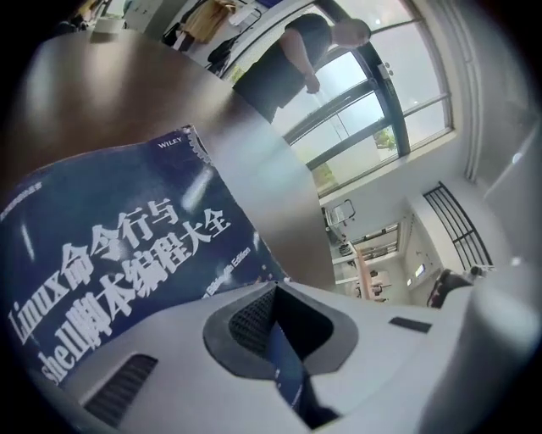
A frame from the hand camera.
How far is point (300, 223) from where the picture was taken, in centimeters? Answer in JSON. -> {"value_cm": 29.9}
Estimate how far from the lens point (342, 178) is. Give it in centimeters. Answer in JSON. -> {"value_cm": 294.6}
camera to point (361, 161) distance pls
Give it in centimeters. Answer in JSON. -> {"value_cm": 251.3}
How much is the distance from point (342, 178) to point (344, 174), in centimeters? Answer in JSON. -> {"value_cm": 13.1}
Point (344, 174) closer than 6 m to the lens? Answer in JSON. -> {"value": true}
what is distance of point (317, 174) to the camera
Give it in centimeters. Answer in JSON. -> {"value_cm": 296.6}
